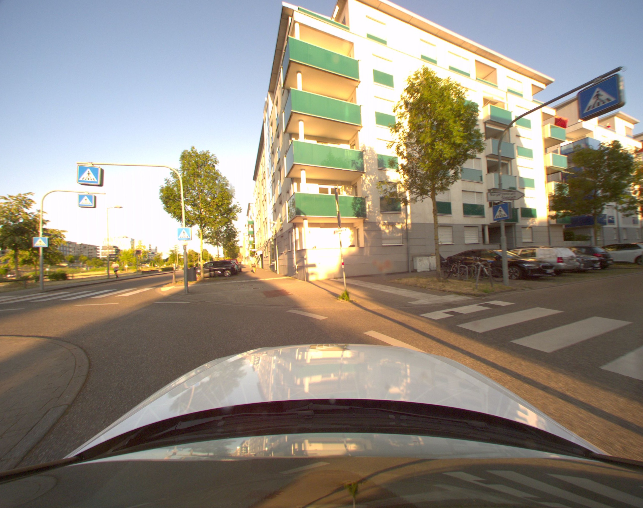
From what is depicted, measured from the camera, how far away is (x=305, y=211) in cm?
1294

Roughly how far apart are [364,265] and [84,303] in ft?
42.8

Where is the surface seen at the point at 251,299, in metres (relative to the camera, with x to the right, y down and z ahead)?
(-2.77, 1.71, 8.96)

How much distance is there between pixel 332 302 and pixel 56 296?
14467 millimetres

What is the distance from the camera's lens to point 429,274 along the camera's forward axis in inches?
538

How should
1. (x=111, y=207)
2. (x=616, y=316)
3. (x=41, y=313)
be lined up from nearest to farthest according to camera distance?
(x=616, y=316) → (x=41, y=313) → (x=111, y=207)

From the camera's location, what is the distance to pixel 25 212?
16897mm

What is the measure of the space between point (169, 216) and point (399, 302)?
15322 millimetres

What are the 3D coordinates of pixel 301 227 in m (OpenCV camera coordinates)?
(-1.53, -1.58, 15.05)

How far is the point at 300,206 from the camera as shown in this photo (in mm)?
12837

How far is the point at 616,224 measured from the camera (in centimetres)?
2951

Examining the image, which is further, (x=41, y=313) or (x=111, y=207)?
(x=111, y=207)

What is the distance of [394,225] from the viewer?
52.6ft

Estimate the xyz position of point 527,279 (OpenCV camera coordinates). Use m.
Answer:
(9.22, 1.21, 11.04)

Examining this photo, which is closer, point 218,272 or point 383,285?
point 383,285

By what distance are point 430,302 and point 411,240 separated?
10.1 metres

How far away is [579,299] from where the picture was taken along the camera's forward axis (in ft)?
22.3

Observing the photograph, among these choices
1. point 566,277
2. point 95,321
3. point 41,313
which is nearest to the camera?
point 95,321

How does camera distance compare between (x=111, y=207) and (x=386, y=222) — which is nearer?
(x=386, y=222)

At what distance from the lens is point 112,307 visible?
8.41 m

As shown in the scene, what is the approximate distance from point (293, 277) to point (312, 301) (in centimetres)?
841

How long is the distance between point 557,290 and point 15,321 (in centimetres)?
1641

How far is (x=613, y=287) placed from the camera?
840 centimetres
